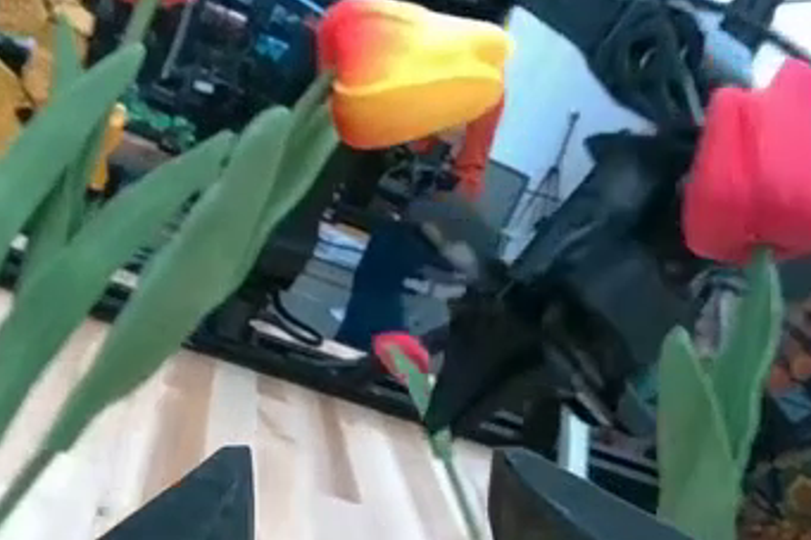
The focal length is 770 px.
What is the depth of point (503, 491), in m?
0.10
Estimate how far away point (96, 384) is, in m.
0.19
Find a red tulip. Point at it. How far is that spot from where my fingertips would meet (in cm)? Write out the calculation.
Where the fingertips would meet: at (374, 487), depth ~ 11.0 cm
Red tulip: at (767, 193), depth ~ 16.5 cm
Forward = object depth - fingertip depth = 16.5 - 11.0 = 5.5 cm
Right of the fingertips ~ 9.0 cm
Down from the fingertips ~ -5.3 cm
Total distance = sqrt(forward**2 + right**2 + down**2) = sqrt(5.5**2 + 9.0**2 + (-5.3)**2) = 11.8 cm
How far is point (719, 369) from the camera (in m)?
0.18
